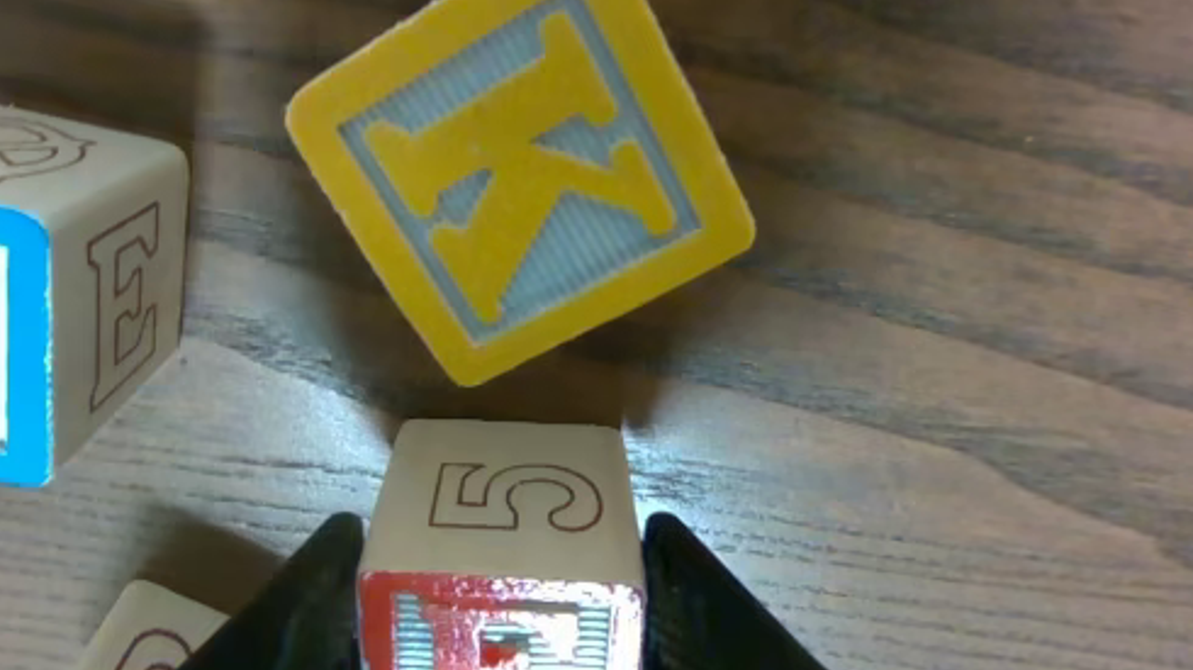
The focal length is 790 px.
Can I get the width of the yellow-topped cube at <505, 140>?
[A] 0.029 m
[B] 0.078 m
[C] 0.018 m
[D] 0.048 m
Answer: A
